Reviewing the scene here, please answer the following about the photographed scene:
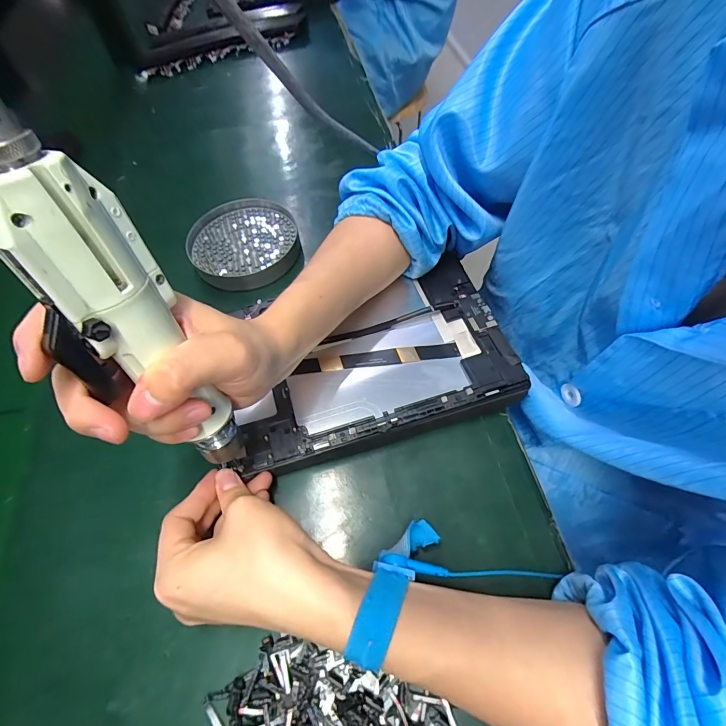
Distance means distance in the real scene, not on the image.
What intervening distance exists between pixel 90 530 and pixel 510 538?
0.991 feet

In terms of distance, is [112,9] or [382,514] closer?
[382,514]

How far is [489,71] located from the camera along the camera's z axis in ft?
0.853

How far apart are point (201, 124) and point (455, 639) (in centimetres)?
68.5

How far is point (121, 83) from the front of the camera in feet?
2.184

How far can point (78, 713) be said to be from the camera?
232 mm

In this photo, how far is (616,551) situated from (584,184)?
0.332 meters

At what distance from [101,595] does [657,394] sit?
1.227 feet

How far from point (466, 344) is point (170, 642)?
29.6cm

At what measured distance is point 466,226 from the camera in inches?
12.57

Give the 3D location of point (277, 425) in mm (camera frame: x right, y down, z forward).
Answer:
(-65, 47, 295)

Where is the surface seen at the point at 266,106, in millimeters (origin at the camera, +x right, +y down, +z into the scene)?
(-143, -378, 581)

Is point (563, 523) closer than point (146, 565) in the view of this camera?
No

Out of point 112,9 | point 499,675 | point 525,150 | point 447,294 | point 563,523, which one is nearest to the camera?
point 499,675

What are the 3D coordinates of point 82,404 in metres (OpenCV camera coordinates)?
(-0.122, 0.018, 0.169)

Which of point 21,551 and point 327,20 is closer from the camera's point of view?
point 21,551

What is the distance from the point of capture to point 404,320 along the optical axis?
34.1 cm

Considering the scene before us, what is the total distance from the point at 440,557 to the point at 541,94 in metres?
0.304

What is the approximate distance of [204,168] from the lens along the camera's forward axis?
517 millimetres

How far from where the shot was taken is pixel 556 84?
0.232 meters

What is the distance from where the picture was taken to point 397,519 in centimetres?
28.2

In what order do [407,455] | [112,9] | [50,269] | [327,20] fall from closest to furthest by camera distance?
[50,269] → [407,455] → [112,9] → [327,20]

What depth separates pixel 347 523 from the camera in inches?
11.10
